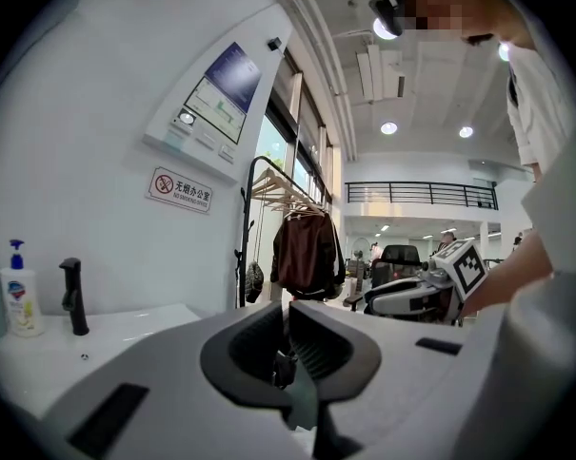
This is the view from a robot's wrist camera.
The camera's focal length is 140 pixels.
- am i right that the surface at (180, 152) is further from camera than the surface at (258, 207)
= no
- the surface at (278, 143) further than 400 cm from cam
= no
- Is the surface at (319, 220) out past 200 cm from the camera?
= no
